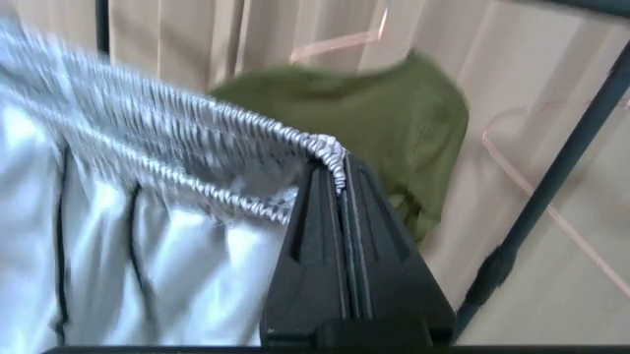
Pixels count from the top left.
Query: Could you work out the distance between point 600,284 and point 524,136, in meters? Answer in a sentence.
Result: The actual distance between point 600,284 and point 524,136 is close to 0.401m.
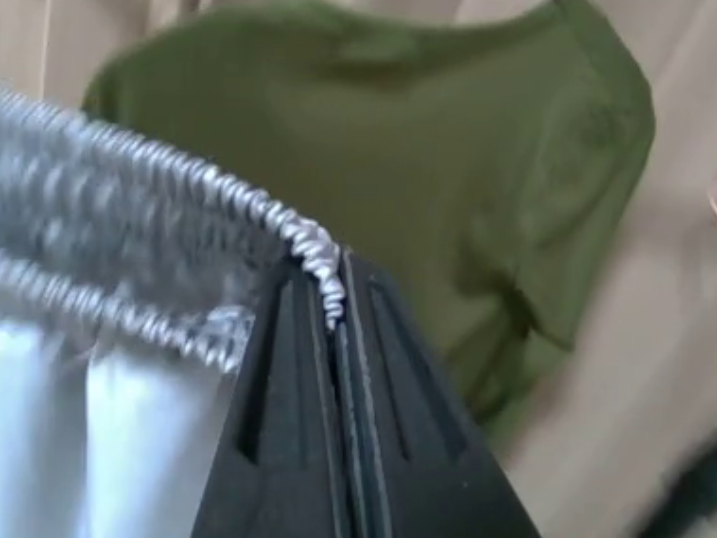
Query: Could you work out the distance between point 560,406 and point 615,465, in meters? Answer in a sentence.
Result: The actual distance between point 560,406 and point 615,465 is close to 0.100m.
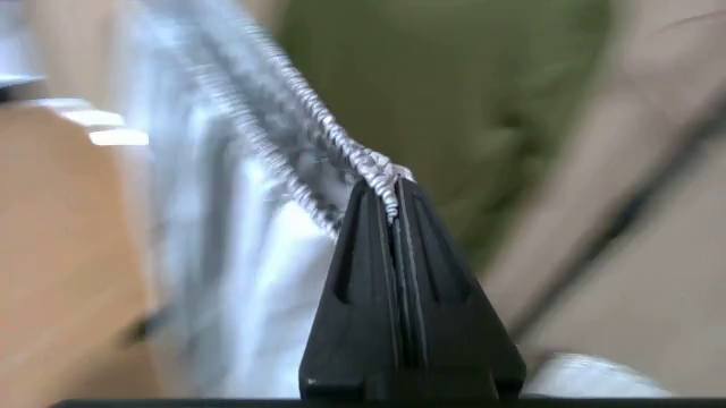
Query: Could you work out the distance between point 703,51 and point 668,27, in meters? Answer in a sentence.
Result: The actual distance between point 703,51 and point 668,27 is close to 0.059m.
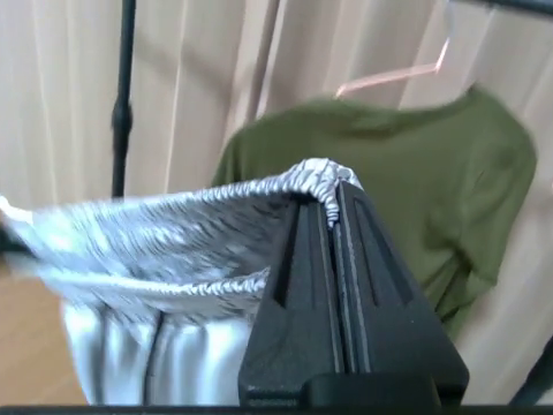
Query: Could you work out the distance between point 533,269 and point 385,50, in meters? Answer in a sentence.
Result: The actual distance between point 533,269 and point 385,50 is close to 0.449m.
